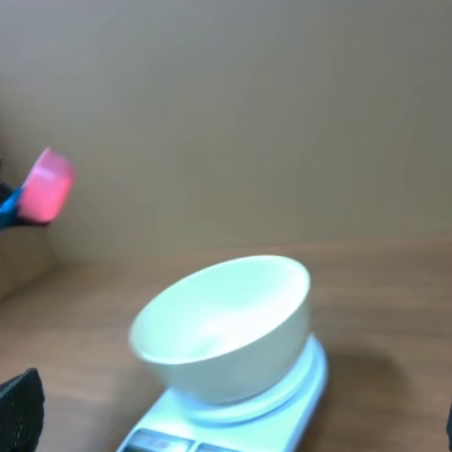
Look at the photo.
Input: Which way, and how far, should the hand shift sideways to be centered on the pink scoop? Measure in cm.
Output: For the pink scoop: 20.4 centimeters to the left.
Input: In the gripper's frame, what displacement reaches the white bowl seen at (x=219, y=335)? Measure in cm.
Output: You'd move 3.9 centimeters to the left, 20.9 centimeters down and 30.0 centimeters forward.
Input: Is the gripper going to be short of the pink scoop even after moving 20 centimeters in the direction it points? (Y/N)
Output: Y
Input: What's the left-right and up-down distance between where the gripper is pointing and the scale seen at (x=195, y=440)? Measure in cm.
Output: 5.0 centimeters to the left and 22.8 centimeters down.
